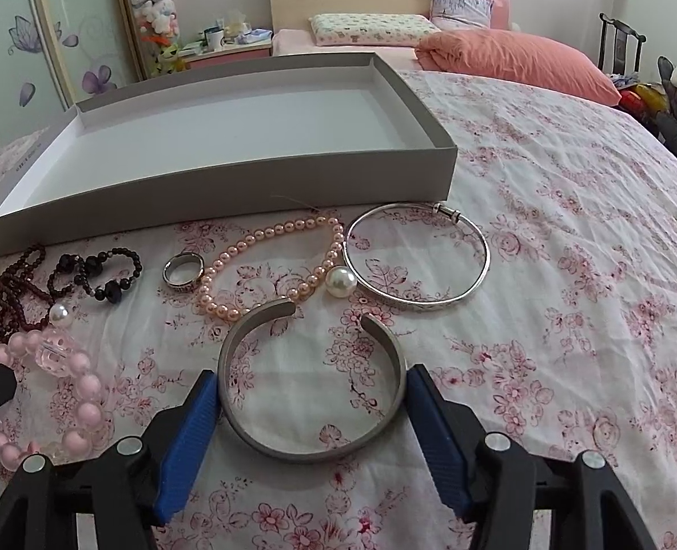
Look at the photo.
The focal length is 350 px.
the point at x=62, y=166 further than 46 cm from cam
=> No.
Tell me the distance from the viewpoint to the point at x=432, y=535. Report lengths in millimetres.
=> About 88 mm from the camera.
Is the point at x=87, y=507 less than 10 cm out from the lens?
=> Yes.
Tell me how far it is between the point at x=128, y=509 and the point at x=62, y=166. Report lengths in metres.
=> Estimated: 0.324 m.
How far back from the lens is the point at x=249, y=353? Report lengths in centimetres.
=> The point at x=249, y=353 sits about 13.3 cm away.
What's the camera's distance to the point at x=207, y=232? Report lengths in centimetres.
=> About 17.8 cm.
